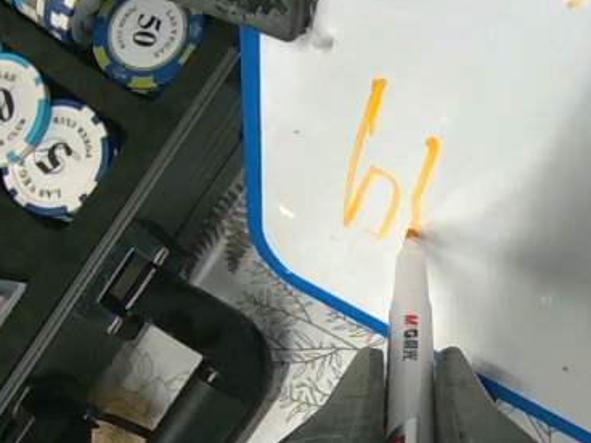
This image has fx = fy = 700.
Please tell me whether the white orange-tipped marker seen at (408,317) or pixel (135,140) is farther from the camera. pixel (135,140)
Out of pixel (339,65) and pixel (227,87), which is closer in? pixel (339,65)
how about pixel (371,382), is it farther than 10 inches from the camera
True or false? false
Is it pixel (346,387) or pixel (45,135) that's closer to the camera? pixel (346,387)
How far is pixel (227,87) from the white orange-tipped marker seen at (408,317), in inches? 4.6 inches
